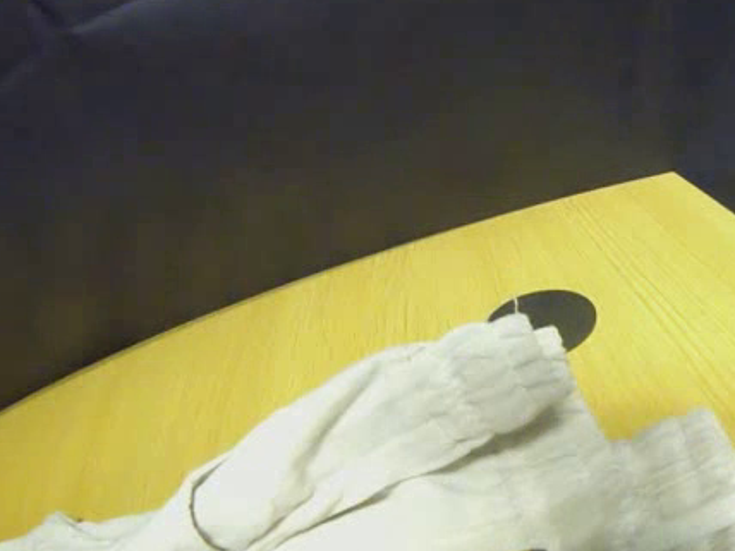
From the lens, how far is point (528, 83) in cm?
31.7

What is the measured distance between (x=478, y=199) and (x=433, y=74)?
0.370 ft

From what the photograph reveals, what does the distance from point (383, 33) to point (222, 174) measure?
137 mm

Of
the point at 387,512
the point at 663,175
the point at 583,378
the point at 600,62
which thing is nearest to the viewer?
the point at 387,512

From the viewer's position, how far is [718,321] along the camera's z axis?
9.52 inches

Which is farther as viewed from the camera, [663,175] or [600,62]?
[663,175]

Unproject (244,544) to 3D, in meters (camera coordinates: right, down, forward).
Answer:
(-0.062, 0.111, 0.196)

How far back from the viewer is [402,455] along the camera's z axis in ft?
0.63

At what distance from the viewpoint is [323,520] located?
19.2 cm

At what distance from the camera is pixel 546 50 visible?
0.978ft

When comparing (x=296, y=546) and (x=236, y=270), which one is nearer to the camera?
(x=296, y=546)

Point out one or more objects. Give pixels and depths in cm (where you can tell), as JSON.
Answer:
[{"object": "elastic waistband", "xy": [656, 512]}, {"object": "crumpled white cloth trousers", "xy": [318, 543], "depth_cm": 18.2}]

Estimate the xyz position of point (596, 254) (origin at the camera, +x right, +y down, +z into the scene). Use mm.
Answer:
(146, -16, 332)

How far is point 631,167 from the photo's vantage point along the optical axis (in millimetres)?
361

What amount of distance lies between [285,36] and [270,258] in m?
0.17

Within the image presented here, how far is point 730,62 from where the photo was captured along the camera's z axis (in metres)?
0.29

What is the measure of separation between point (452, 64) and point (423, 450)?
0.24 m

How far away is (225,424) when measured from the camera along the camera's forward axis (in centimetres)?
31.9
